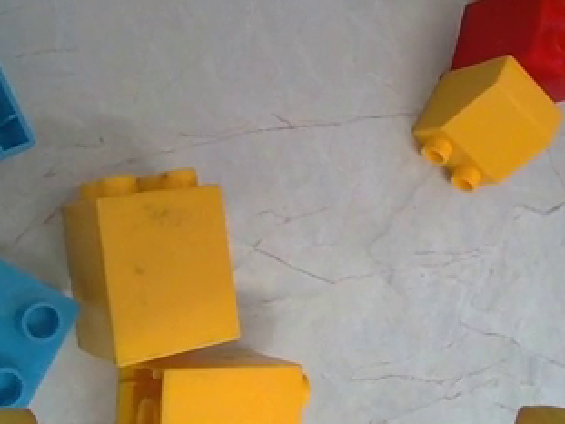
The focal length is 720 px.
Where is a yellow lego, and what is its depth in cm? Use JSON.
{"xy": [485, 121], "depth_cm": 23.5}
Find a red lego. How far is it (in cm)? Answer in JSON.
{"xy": [535, 35], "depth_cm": 23.1}
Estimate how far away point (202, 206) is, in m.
0.17
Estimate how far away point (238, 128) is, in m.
0.21
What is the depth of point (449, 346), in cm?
25.0
